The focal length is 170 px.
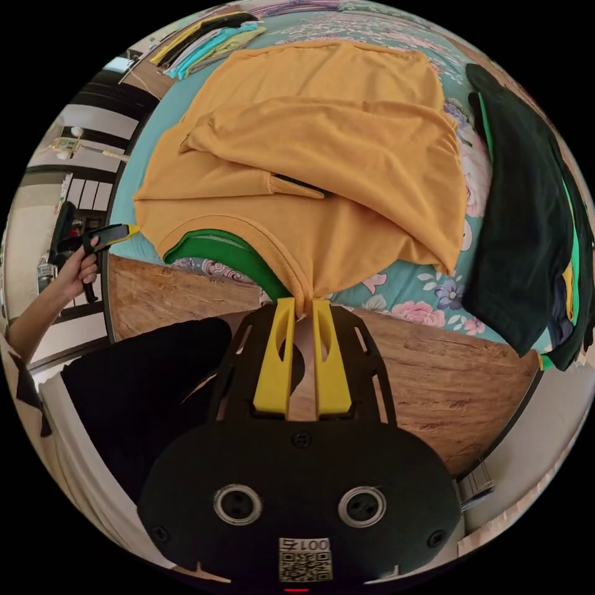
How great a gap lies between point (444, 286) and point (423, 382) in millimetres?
808

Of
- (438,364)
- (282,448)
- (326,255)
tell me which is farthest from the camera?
(438,364)

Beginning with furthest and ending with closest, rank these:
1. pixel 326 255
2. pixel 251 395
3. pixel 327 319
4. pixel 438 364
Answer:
pixel 438 364 → pixel 326 255 → pixel 327 319 → pixel 251 395

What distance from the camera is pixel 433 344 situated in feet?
2.103

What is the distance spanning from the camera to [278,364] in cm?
7.4

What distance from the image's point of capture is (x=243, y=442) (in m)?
0.042

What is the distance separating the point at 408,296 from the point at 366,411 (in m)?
0.149

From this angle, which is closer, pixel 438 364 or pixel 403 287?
pixel 403 287

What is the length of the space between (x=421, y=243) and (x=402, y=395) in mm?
890

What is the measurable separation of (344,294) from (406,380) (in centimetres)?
79.7

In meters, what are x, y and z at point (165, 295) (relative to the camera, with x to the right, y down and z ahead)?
(-0.978, -0.054, 1.053)

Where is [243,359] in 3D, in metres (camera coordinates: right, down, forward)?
(-0.026, 0.026, 0.076)

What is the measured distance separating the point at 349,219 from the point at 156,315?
1560 millimetres

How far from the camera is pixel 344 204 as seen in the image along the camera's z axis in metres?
0.131

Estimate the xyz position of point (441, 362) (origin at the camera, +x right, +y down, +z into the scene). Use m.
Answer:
(0.683, 0.285, 0.638)

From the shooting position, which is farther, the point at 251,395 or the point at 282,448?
the point at 251,395

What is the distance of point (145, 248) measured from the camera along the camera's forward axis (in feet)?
0.859

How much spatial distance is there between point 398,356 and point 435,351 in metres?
0.191

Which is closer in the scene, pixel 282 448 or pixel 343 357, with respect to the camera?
pixel 282 448

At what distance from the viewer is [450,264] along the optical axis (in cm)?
12.5

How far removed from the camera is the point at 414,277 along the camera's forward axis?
158 mm

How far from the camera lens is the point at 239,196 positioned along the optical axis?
0.151 metres

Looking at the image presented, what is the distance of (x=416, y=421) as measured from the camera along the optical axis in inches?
28.23
